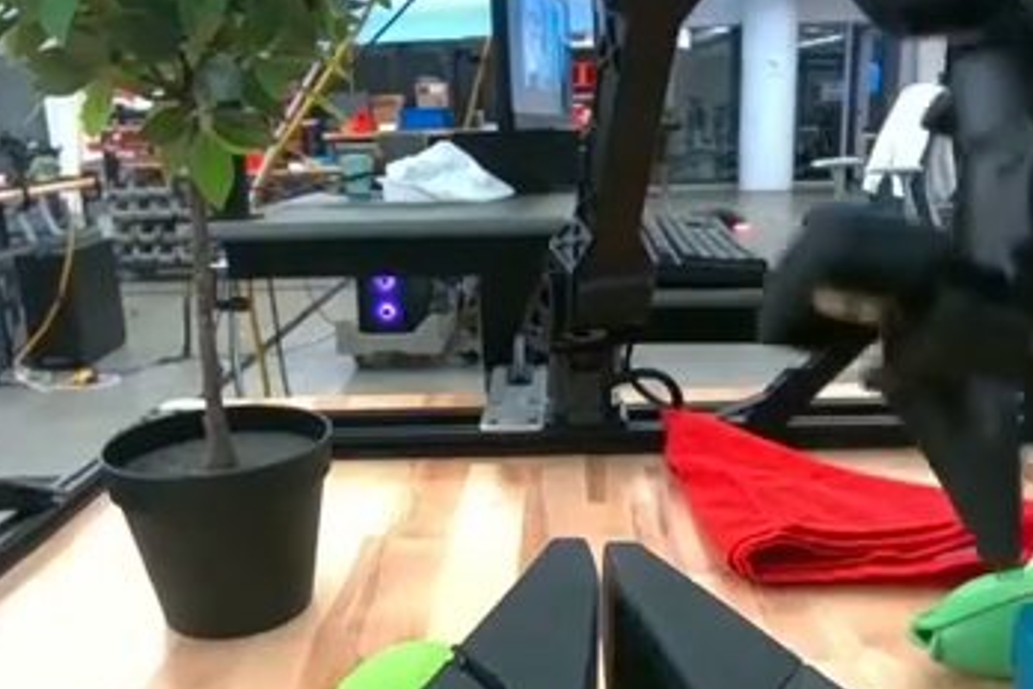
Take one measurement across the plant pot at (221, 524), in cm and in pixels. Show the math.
Physical size ≈ 9.7 cm
Opposite edges: (129, 522), (319, 522)
Size in pixels = 319 − 129 = 190 px
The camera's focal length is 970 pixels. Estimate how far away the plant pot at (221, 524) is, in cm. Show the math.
Distance = focal length × physical size / size in pixels = 970 × 9.7 / 190 = 49.5 cm
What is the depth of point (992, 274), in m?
0.303
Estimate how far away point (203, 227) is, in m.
0.484
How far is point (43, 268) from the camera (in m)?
3.716
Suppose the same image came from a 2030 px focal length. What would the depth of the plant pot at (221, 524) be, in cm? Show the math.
Distance = focal length × physical size / size in pixels = 2030 × 9.7 / 190 = 103.6 cm
